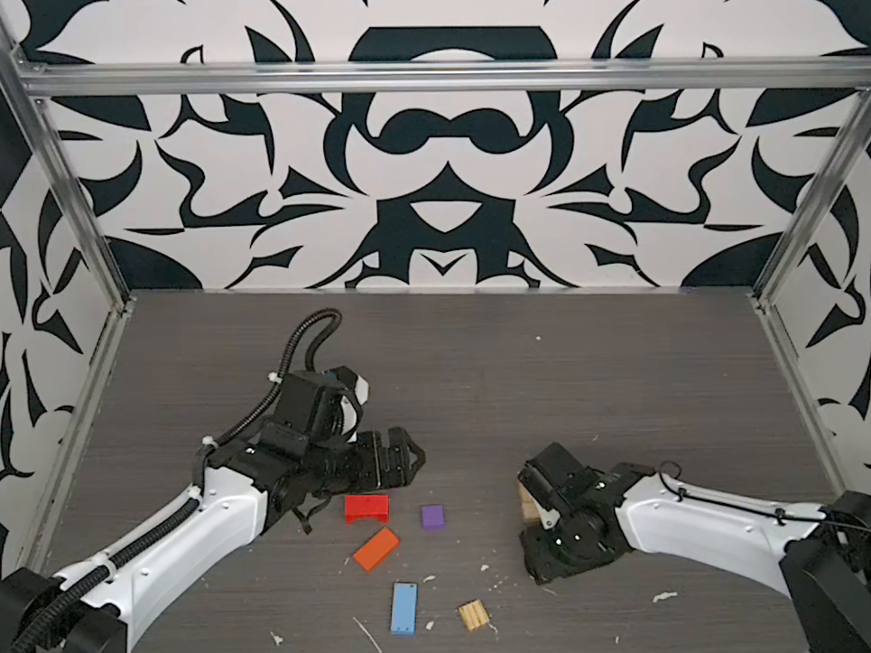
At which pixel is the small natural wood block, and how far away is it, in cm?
(476, 616), 85.9 cm
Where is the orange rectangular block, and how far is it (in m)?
(383, 543), 0.924 m
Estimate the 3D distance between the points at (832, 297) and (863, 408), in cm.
18.5
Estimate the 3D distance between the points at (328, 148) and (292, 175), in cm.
8.0
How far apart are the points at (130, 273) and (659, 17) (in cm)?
96.2
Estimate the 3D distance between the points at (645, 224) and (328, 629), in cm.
83.3
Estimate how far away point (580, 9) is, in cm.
90.0
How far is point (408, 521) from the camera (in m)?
0.952
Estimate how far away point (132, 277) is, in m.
1.263
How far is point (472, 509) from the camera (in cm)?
96.7
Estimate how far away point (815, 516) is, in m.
0.510
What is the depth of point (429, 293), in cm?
125.9
